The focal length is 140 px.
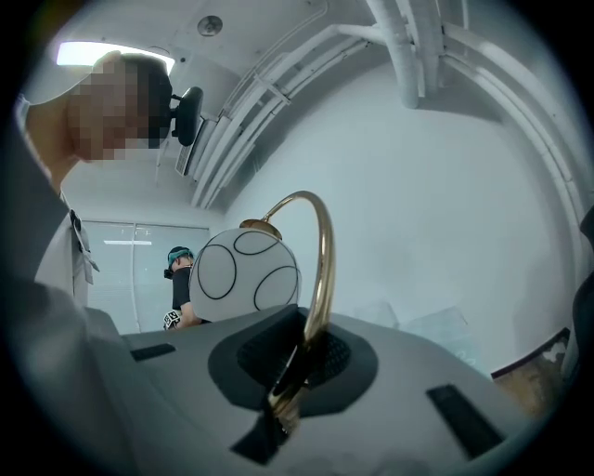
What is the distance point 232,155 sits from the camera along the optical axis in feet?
5.130

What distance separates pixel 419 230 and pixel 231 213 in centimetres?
249.1

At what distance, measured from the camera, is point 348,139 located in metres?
1.015

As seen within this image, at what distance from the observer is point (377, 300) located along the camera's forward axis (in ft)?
2.719

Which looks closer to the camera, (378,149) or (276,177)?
(378,149)

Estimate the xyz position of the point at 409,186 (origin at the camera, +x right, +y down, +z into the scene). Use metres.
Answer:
(0.709, -0.314, 0.738)

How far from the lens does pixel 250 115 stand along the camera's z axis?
1311 millimetres

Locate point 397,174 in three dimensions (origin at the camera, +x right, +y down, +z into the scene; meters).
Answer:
(0.660, -0.409, 0.785)

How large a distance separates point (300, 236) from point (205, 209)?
2.006 meters

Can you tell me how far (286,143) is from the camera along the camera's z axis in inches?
59.02

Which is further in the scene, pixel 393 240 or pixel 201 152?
pixel 201 152

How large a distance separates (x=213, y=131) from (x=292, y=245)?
164.6 cm

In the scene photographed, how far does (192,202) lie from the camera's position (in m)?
2.025

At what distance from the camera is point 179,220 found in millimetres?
1847

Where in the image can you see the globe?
[244,276]

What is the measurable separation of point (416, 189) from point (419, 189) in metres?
0.024

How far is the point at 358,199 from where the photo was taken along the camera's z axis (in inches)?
37.87

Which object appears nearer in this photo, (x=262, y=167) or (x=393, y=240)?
(x=393, y=240)
